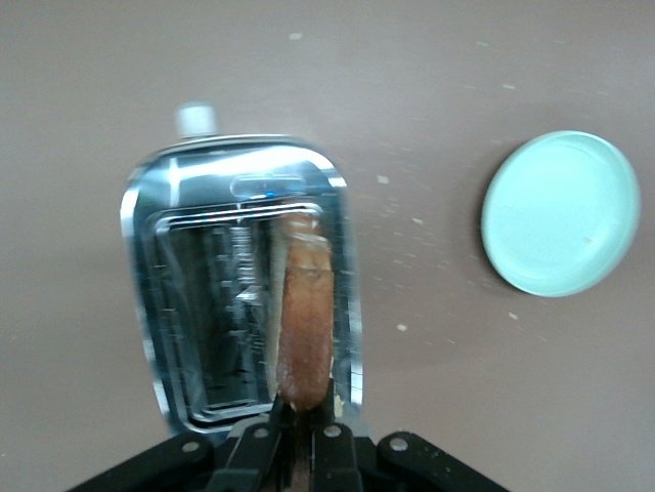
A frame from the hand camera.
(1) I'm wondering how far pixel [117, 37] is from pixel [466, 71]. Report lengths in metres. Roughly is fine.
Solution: 0.37 metres.
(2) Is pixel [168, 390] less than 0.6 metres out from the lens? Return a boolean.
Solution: True
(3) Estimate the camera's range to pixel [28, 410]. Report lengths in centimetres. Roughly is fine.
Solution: 45 centimetres.
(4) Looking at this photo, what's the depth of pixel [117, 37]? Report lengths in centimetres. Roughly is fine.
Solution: 39 centimetres.
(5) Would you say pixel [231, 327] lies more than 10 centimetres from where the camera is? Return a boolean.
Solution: True
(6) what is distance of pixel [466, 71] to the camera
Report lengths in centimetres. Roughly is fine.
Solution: 44 centimetres.
